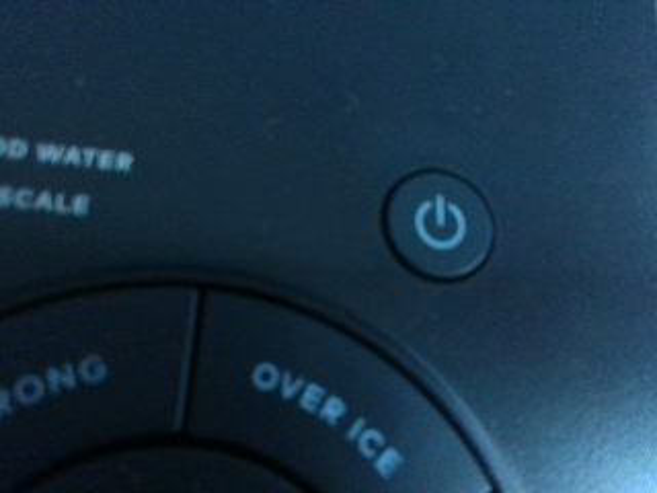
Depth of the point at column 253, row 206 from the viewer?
The point at column 253, row 206 sits about 0.063 metres away.

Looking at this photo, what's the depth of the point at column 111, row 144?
The point at column 111, row 144 sits about 0.061 metres away.

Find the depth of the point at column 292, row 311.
It's roughly 0.060 metres from the lens.

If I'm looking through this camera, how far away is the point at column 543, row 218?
Somewhere near 0.069 metres.

